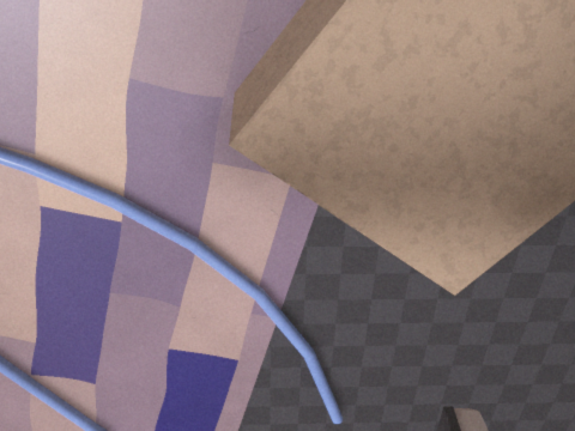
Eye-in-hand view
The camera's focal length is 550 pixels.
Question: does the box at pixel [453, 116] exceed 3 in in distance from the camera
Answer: yes

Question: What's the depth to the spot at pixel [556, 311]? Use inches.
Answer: 10.0 in

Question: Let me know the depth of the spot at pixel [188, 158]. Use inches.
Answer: 8.0 in

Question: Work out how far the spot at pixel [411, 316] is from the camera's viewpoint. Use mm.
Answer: 253 mm

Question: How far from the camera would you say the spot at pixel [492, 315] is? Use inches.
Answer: 10.0 in

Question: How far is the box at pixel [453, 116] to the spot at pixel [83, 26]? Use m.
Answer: 0.117 m

